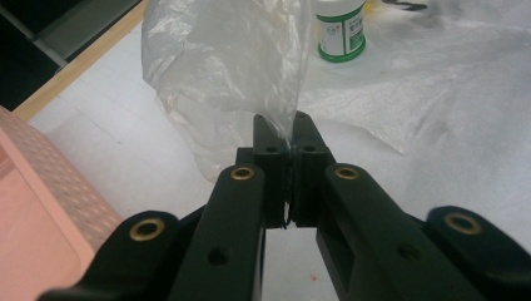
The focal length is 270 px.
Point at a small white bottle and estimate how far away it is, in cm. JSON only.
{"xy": [340, 31], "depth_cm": 20.1}
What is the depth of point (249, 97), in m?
0.12
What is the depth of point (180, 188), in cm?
20.3
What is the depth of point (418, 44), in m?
0.21
